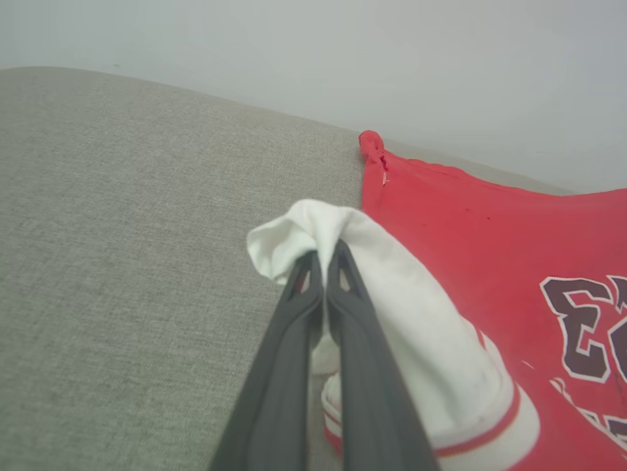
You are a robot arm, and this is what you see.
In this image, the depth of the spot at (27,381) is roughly 141 millimeters.
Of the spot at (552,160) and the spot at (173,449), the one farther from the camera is the spot at (552,160).
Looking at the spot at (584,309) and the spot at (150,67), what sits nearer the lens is the spot at (584,309).
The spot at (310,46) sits 492 millimeters from the camera.
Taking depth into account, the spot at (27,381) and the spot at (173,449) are 68 millimeters apart.
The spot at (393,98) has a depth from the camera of 527 millimeters.
